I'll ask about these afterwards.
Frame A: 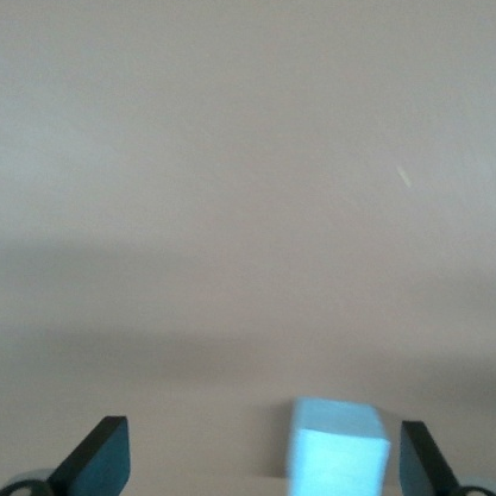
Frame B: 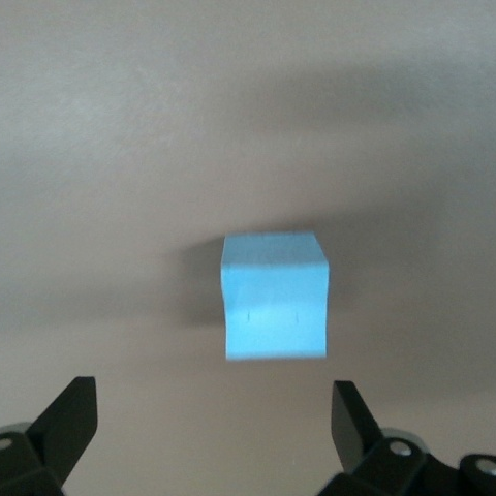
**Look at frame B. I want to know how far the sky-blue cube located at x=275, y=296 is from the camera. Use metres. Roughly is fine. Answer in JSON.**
{"answer_m": 0.22}

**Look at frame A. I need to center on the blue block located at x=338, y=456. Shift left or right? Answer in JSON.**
{"answer": "right"}

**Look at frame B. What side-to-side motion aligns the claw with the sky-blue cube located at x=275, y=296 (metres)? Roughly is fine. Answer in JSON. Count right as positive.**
{"right_m": 0.03}

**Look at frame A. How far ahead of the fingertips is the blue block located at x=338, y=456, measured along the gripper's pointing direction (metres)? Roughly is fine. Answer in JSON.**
{"answer_m": 0.15}

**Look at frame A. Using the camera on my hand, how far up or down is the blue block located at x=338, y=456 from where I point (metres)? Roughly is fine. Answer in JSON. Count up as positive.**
{"up_m": -0.08}

